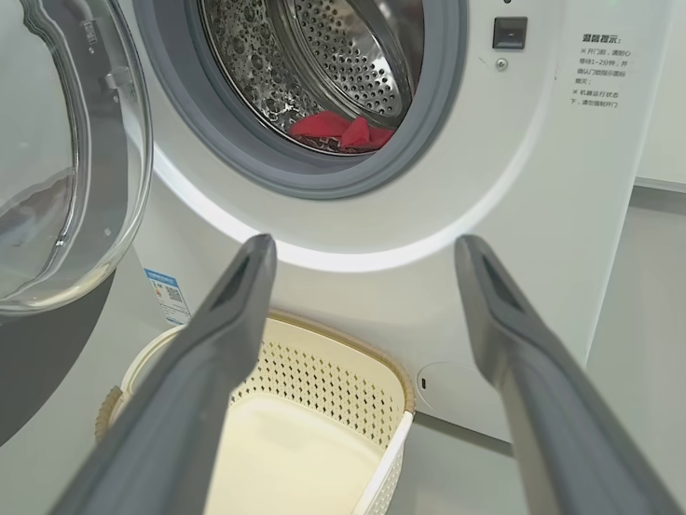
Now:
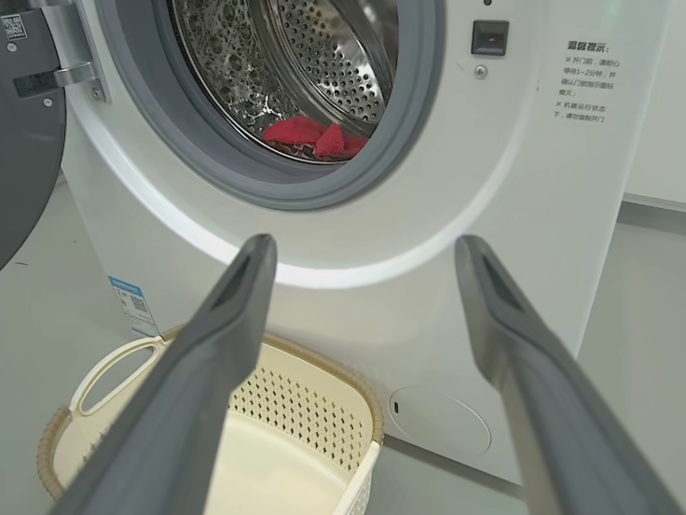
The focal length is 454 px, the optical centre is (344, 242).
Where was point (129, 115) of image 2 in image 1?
[166, 114]
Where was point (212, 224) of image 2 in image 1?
[244, 215]
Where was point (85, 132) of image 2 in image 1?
[126, 129]
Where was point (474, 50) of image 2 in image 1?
[495, 45]
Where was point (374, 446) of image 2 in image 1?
[405, 419]
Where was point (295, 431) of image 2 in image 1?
[327, 409]
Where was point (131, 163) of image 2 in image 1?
[167, 160]
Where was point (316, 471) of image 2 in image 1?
[348, 446]
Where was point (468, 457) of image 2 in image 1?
[492, 430]
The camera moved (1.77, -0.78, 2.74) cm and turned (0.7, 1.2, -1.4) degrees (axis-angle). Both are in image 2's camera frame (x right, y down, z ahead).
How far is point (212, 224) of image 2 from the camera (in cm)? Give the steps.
In image 1: (244, 215)
Lens distortion: small
Corrected for the turn = (244, 215) rotated by (-0.7, -1.2, 1.4) degrees = (235, 218)
Parallax in x = 235 - 212 = 23 px
Pixels from centre = 235 - 344 = -109 px
Depth = (focal length * move right - pixels from centre * move ahead) / parallax = (454 * 1.77 - (-109) * 2.74) / 23 = (803.58 - (-298.66)) / 23 = 1102.24 / 23 = 47.9 cm
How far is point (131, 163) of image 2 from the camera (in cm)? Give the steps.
In image 1: (167, 160)
Lens distortion: small
Corrected for the turn = (167, 160) rotated by (-0.7, -1.2, 1.4) degrees = (158, 161)
Parallax in x = 158 - 131 = 27 px
Pixels from centre = 158 - 344 = -186 px
Depth = (focal length * move right - pixels from centre * move ahead) / parallax = (454 * 1.77 - (-186) * 2.74) / 27 = (803.58 - (-509.64)) / 27 = 1313.22 / 27 = 48.6 cm
